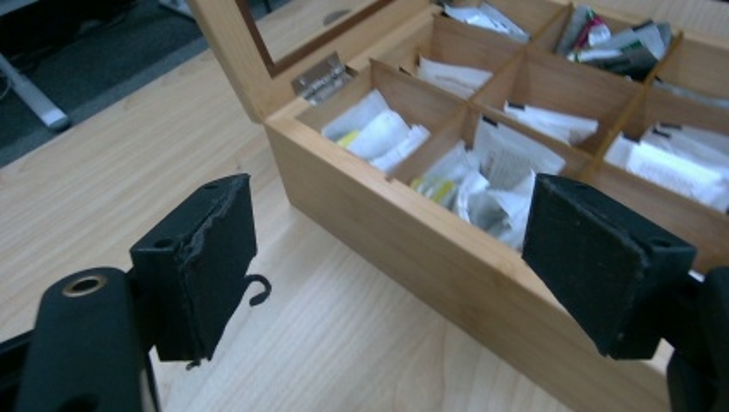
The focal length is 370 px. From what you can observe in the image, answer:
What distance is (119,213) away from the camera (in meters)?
0.264

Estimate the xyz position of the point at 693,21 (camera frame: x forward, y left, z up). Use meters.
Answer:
(0.385, -0.342, 0.192)

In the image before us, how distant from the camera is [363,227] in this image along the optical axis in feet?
0.671

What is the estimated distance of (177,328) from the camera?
66 mm

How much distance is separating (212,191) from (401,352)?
15.3cm

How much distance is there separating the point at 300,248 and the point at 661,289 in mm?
205

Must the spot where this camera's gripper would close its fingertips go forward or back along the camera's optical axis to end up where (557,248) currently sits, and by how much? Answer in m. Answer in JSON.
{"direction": "back", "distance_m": 0.037}

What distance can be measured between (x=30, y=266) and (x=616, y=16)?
42.4 centimetres

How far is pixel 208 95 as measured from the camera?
1.124 feet

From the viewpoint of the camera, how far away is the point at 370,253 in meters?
0.221

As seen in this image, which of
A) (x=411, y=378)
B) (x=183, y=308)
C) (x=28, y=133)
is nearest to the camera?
(x=183, y=308)

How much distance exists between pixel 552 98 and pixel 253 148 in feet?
0.717

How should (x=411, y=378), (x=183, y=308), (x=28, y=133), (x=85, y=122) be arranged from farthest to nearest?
(x=28, y=133) → (x=85, y=122) → (x=411, y=378) → (x=183, y=308)

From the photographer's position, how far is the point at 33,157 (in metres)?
0.303

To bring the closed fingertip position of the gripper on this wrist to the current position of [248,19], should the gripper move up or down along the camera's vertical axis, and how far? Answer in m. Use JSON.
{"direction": "up", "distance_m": 0.095}

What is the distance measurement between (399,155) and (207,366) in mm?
158

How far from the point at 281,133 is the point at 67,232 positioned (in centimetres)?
18.0

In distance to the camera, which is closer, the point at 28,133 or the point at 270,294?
the point at 270,294

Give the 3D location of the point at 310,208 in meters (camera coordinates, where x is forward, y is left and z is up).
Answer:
(0.242, 0.035, -0.001)

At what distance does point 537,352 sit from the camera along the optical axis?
16.5cm

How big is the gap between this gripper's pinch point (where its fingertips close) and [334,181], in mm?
85

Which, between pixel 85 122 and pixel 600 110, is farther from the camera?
pixel 85 122

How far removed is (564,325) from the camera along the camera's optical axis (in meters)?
0.138

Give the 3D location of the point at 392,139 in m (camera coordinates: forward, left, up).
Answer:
(0.231, -0.018, 0.041)

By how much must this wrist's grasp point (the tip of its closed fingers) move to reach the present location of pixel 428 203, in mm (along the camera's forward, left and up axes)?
(54, -19, 3)

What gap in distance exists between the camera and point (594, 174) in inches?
6.99
